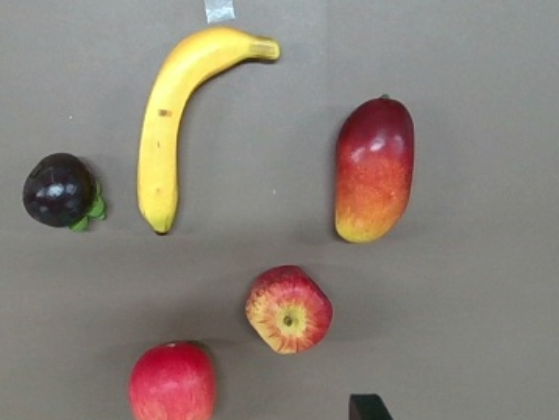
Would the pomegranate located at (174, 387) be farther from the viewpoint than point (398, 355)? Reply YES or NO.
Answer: NO.
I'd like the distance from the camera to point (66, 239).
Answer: About 21.0 inches.
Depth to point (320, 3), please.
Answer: About 20.3 inches.
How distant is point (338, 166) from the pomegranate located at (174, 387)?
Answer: About 8.9 inches.
